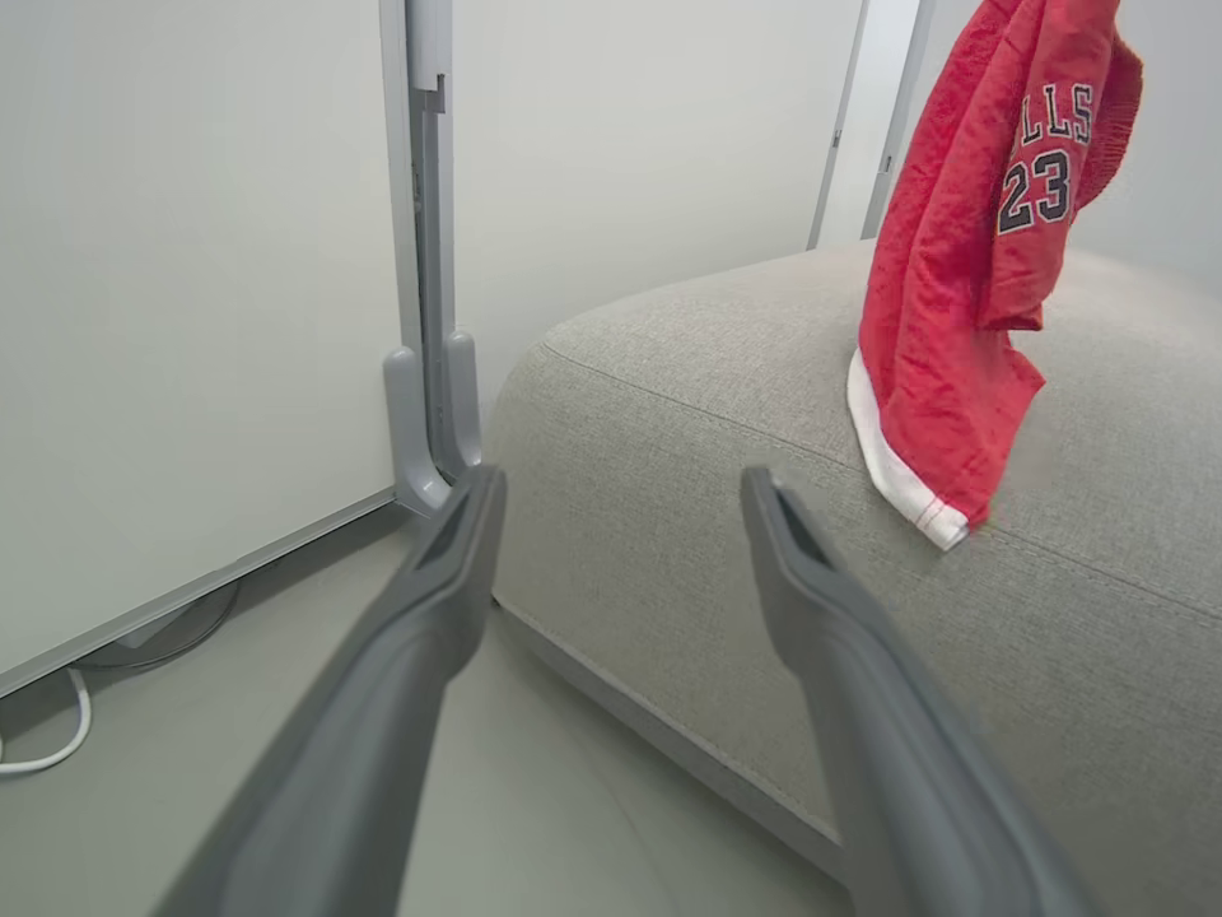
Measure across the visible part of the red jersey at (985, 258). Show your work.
Real size ≈ 9.6 cm
Edge pixels: (883, 223), (1055, 283)
Size in pixels = √((1055 − 883)² + (283 − 223)²) = 182 px
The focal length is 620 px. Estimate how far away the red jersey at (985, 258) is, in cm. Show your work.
Depth = focal length × real size ÷ size in pixels = 620 × 9.6 ÷ 182 = 32.7 cm
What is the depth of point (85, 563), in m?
0.466
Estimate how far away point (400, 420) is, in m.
0.679
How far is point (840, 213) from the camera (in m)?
1.385
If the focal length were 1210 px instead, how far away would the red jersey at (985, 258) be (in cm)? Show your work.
Depth = focal length × real size ÷ size in pixels = 1210 × 9.6 ÷ 182 = 63.8 cm
